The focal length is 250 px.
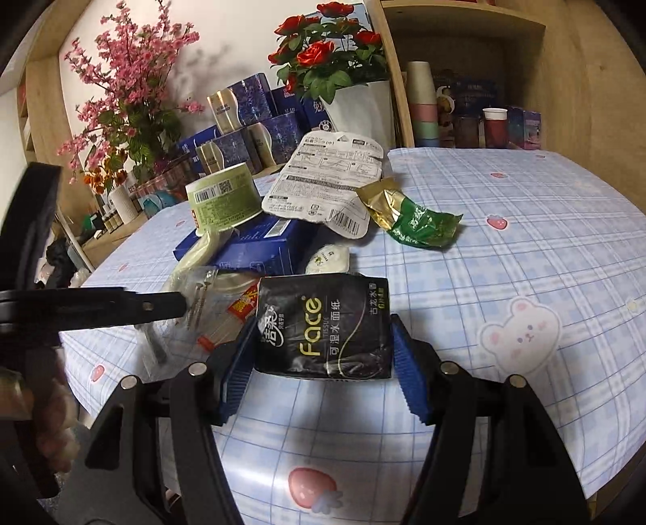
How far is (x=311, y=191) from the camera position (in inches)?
9.48

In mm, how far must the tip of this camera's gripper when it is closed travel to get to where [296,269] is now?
103

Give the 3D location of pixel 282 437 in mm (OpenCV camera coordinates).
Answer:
(-22, 97, 109)

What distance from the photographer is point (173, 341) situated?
19.0 centimetres

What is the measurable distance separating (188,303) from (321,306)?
0.13 m

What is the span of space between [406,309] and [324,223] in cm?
10.2

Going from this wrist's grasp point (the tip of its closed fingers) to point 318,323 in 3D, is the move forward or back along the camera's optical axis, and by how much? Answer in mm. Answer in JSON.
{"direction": "back", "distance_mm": 21}

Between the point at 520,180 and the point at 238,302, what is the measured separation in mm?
413

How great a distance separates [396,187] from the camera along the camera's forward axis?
9.84 inches

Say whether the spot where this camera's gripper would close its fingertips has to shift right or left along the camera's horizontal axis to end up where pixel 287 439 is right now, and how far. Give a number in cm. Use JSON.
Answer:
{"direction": "left", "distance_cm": 2.1}

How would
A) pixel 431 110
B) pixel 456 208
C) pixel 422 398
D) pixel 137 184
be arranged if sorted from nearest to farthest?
1. pixel 422 398
2. pixel 456 208
3. pixel 431 110
4. pixel 137 184

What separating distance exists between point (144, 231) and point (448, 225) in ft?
2.30

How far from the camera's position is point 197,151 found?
763 millimetres

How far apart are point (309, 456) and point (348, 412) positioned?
0.107ft

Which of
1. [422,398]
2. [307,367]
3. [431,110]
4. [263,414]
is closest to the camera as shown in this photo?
[422,398]

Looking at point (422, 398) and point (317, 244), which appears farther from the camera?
point (317, 244)

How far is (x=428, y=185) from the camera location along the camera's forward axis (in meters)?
0.32

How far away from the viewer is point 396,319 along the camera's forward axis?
0.366 ft

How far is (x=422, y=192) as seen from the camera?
0.994ft

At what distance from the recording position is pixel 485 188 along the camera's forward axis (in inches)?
10.93

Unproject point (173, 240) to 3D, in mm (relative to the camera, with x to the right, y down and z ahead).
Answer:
(-278, -35, 403)

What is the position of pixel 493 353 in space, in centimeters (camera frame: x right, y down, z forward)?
(10.1, 5.6, 11.5)

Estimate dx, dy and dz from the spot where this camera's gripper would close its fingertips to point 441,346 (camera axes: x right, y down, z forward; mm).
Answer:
(70, 16, 3)

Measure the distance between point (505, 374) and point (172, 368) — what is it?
23.7cm

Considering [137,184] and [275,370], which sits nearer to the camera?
[275,370]

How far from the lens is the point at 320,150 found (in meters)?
0.29

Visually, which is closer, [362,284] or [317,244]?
[362,284]
